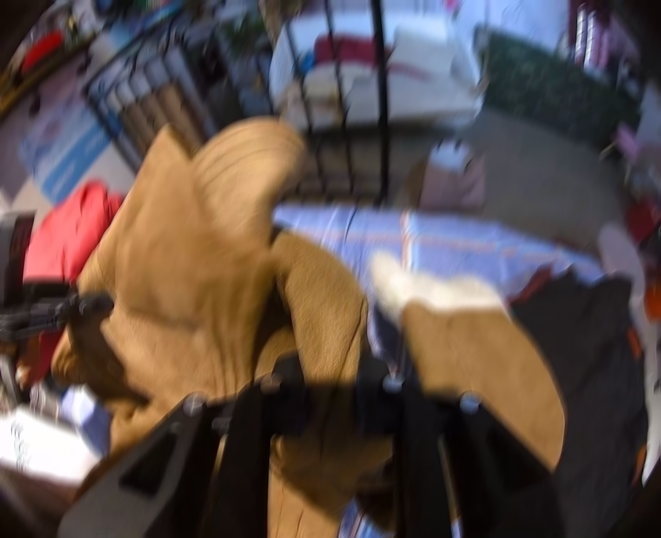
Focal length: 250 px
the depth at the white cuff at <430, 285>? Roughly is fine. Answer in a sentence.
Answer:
By my estimate, the white cuff at <430, 285> is 9 inches from the camera.
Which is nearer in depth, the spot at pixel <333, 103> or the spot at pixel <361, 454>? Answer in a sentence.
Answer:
Of the spot at pixel <333, 103> and the spot at pixel <361, 454>, the one in front from the camera's view is the spot at pixel <361, 454>.
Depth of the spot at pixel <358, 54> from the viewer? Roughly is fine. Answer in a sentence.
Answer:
Along the camera's viewing axis, the spot at pixel <358, 54> is 40 inches out.
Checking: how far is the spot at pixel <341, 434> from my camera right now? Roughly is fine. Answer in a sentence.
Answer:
The spot at pixel <341, 434> is at a depth of 3 inches.
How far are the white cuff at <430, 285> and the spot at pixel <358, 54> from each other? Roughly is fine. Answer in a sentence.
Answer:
The actual distance between the white cuff at <430, 285> and the spot at pixel <358, 54> is close to 57 inches.
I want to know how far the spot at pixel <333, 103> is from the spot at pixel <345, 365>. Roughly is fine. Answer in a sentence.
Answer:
The spot at pixel <333, 103> and the spot at pixel <345, 365> sit about 50 inches from each other.
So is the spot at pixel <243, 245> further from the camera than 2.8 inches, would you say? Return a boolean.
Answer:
true
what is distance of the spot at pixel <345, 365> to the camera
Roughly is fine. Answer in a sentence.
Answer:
The camera is separated from the spot at pixel <345, 365> by 3 inches.
